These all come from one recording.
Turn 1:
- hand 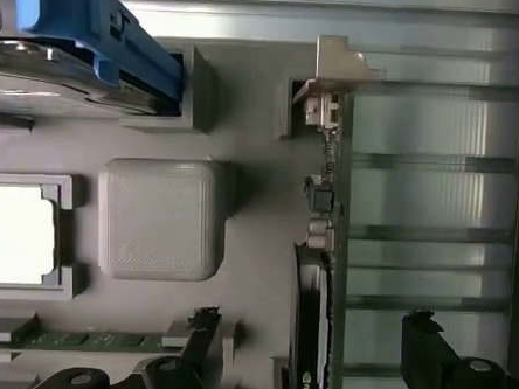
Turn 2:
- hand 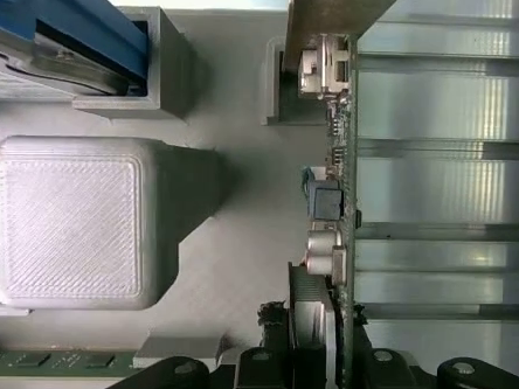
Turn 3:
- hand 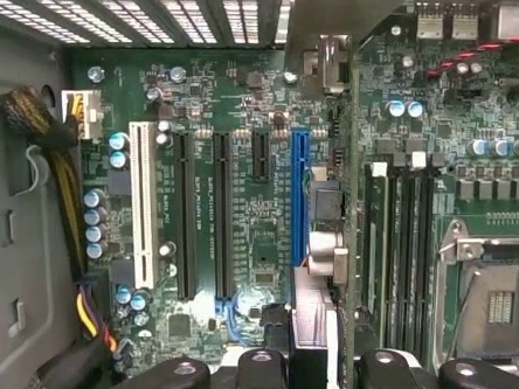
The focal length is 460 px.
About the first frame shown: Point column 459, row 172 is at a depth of 9.7 inches.
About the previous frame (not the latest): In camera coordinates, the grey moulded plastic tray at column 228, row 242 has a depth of 8.6 inches.
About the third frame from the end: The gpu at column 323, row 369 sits 7.0 inches from the camera.
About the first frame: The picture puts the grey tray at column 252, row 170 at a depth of 9.8 inches.
